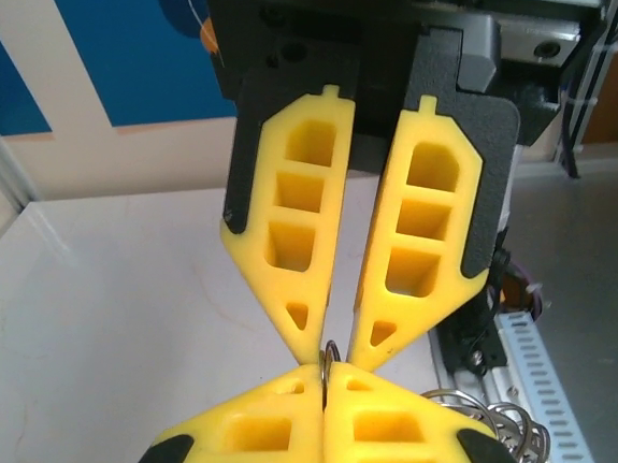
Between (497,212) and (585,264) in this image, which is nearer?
(497,212)

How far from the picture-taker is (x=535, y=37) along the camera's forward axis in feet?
0.329

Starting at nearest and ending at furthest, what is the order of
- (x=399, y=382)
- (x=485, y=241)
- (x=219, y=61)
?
(x=485, y=241)
(x=219, y=61)
(x=399, y=382)

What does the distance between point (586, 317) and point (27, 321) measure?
2.469 ft

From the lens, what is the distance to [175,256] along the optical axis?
67.3cm

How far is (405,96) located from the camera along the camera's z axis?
91 mm

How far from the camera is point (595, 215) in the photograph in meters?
0.635

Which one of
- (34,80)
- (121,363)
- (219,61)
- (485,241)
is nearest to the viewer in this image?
(485,241)

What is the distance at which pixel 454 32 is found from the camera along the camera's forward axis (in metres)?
0.093

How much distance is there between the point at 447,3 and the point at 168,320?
1.837ft

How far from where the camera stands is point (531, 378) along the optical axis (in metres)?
0.462

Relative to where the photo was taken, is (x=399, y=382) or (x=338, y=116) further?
(x=399, y=382)

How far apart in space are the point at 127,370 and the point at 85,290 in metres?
0.177

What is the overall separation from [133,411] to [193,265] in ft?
0.745

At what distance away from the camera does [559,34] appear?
0.099 metres

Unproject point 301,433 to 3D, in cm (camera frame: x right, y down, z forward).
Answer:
(-0.1, 3.1, 6.5)

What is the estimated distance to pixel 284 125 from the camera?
0.308ft

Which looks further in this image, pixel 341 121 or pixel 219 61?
pixel 219 61

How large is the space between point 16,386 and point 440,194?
62.5 centimetres

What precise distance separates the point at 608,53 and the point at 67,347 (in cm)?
87.0

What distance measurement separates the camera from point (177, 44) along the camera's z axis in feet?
2.127

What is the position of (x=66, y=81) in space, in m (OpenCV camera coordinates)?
(-0.398, -0.247, 0.696)

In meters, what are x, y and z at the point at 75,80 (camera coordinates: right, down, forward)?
(-0.381, -0.248, 0.694)
